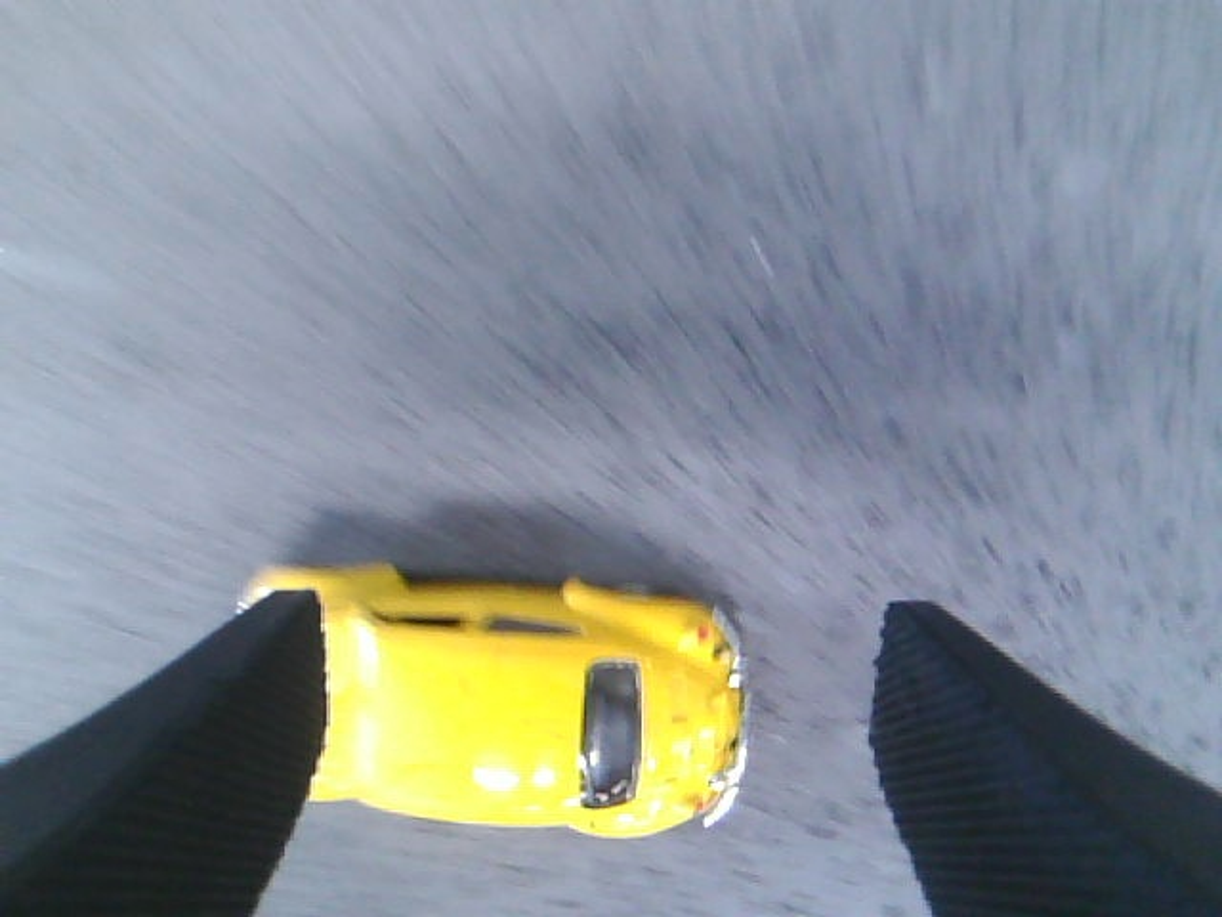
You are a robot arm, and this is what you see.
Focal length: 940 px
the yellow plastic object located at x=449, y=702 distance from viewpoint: 170 millimetres
